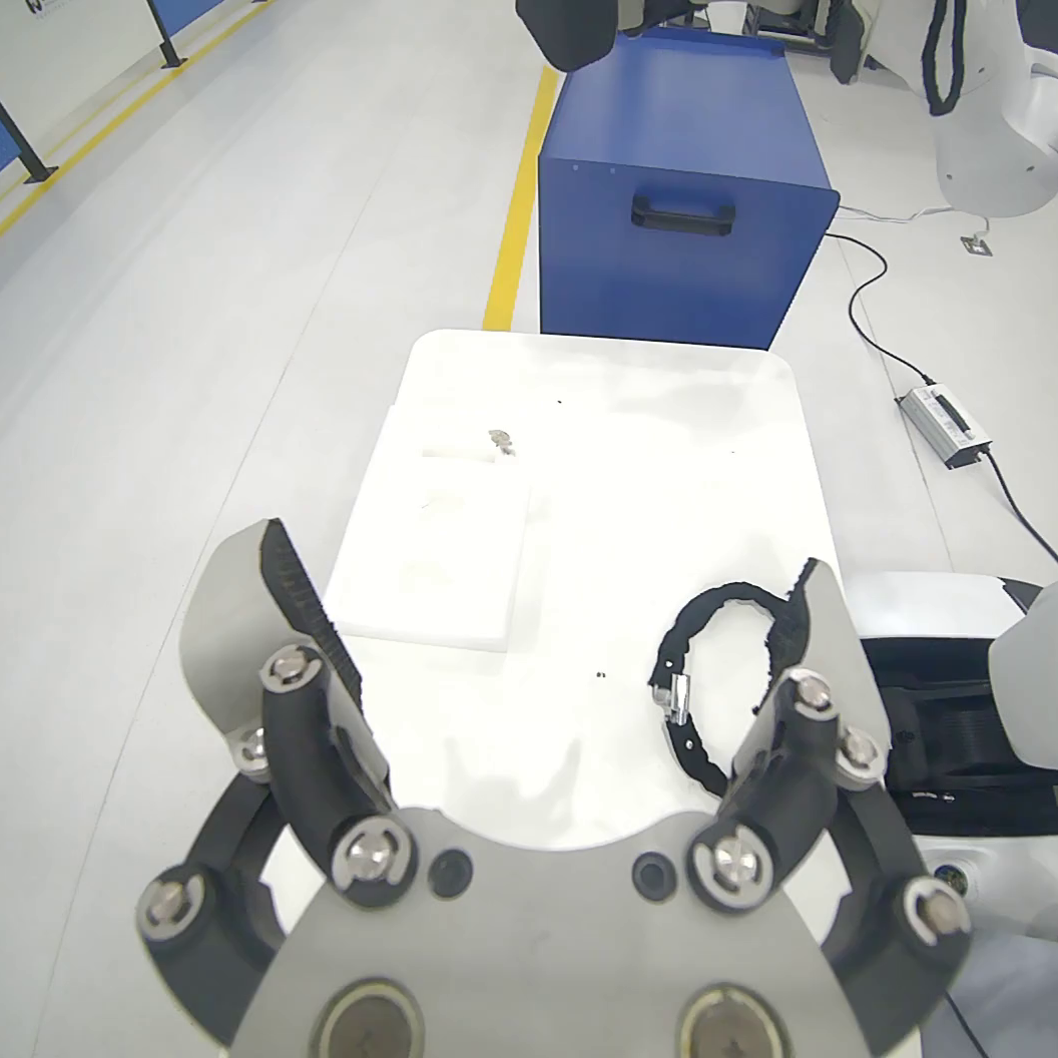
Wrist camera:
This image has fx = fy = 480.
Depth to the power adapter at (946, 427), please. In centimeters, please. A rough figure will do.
142 centimeters.
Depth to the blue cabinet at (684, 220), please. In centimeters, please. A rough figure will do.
64 centimeters.
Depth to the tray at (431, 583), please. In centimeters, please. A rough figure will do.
53 centimeters.
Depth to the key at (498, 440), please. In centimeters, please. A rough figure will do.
62 centimeters.
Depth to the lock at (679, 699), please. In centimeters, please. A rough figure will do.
47 centimeters.
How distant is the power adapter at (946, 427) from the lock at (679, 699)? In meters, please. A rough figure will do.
1.53 meters.
